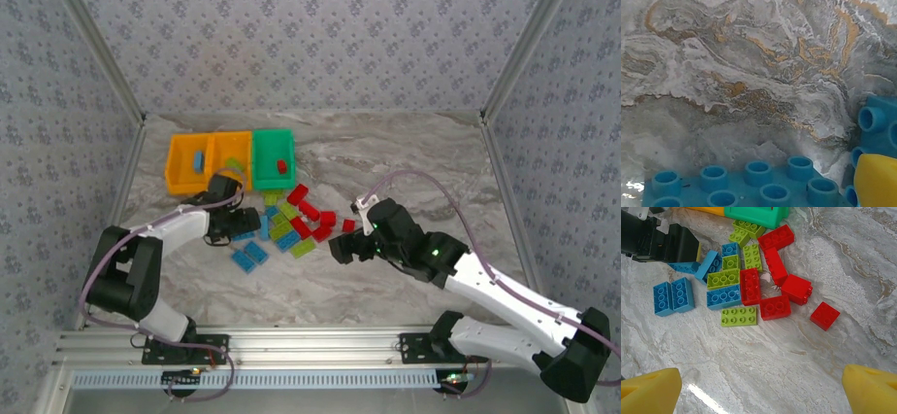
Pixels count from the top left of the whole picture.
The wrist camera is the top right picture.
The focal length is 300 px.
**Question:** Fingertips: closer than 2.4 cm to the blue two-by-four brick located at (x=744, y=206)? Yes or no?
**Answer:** yes

